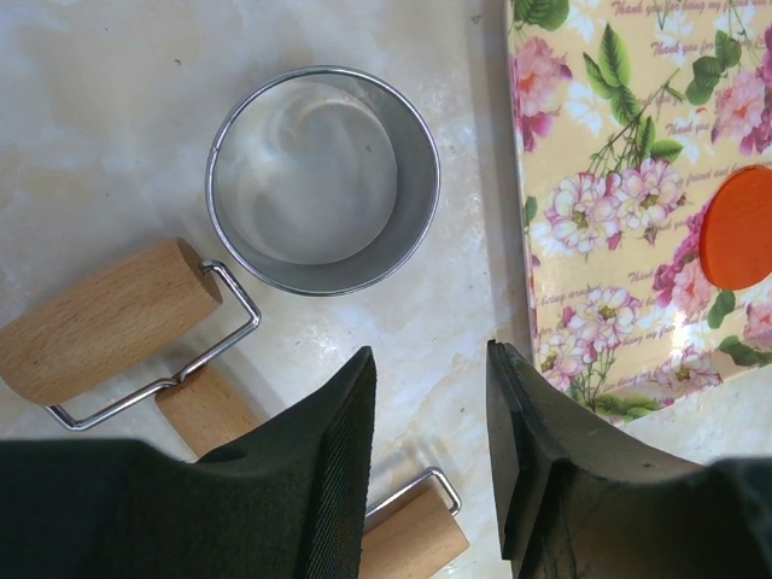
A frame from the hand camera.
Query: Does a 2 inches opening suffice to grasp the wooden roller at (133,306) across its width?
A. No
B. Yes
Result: B
